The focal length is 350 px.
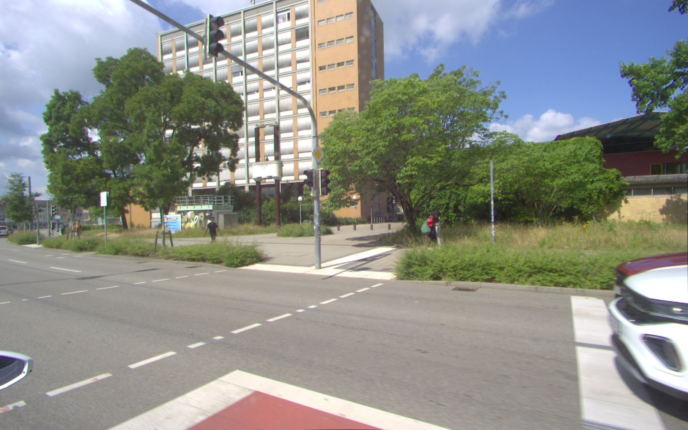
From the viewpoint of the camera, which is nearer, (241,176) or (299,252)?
(299,252)

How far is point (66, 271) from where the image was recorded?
12.3 m

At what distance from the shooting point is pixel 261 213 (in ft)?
124

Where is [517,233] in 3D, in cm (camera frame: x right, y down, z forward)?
(799, 55, 1622)

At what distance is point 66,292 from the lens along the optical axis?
8.22 m

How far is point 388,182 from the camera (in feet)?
62.7

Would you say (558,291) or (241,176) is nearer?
(558,291)

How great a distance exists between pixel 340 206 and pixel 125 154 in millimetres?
30801

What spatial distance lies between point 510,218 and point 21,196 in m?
44.7

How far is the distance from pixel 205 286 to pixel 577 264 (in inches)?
344

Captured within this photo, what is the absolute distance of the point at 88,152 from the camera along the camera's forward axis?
45.2 m

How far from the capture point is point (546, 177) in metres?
20.5

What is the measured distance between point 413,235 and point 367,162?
6.81 metres

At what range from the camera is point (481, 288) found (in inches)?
317

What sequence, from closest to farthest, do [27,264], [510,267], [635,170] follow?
1. [510,267]
2. [27,264]
3. [635,170]

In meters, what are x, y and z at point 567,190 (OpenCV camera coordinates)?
(12.42, -1.65, 19.59)

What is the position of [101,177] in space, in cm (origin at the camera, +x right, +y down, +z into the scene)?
(-2554, -447, 3697)

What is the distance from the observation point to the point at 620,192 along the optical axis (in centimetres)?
2250

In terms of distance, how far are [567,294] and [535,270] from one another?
0.85 m

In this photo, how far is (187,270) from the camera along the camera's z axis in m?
12.2

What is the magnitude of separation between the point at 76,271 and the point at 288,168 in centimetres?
4994

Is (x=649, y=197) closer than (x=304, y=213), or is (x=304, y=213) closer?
(x=649, y=197)

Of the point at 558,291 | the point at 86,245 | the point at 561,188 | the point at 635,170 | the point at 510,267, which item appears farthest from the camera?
the point at 635,170
